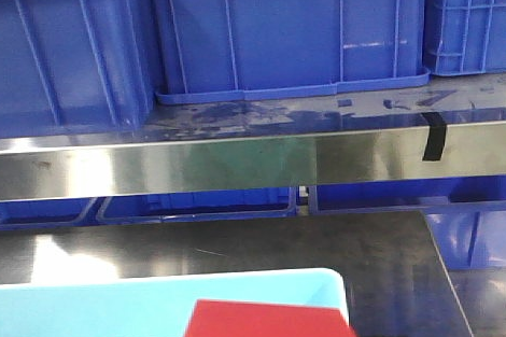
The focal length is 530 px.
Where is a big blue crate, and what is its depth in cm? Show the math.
Location: (234, 43)
Endpoints: (162, 46), (421, 36)
Apparent size = √((421 - 162)² + (46 - 36)²) = 259 px
Physical size ≈ 32.7 cm
Depth = focal length · physical size / apparent size = 530 · 32.7 / 259 = 66.9 cm
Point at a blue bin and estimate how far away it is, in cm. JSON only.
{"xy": [473, 29], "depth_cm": 66.4}
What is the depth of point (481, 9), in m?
0.651
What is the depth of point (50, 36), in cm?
56.9
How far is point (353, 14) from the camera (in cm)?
66.1
